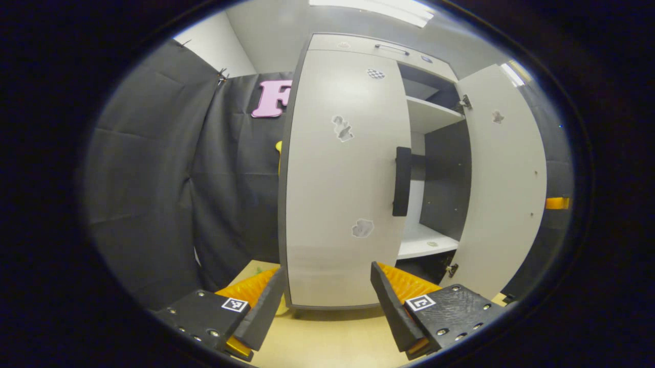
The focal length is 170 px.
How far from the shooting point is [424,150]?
31.2cm

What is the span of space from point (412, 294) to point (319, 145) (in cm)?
16.8

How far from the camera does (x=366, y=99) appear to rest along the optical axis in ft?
0.53

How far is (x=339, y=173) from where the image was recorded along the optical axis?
166 millimetres

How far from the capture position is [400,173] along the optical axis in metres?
0.15

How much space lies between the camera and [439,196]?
270 mm

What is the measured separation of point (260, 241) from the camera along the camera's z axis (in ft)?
1.38

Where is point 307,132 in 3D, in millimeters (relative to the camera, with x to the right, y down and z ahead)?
(-21, -64, 162)

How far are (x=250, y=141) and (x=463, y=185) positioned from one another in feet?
1.63

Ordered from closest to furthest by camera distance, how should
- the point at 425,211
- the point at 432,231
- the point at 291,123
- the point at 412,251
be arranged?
the point at 291,123
the point at 412,251
the point at 432,231
the point at 425,211

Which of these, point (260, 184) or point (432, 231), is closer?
point (432, 231)

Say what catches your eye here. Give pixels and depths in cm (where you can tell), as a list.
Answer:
- black handle (401, 181): 14.8 cm
- pale shoe cabinet (378, 49)

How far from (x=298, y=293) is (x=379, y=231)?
147 millimetres

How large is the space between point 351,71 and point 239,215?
0.45m

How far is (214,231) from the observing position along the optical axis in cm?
37.5

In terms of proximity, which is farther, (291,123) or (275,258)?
(275,258)

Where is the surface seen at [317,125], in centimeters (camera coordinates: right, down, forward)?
(-1.1, -7.3, 16.2)

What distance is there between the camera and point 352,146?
0.16 meters
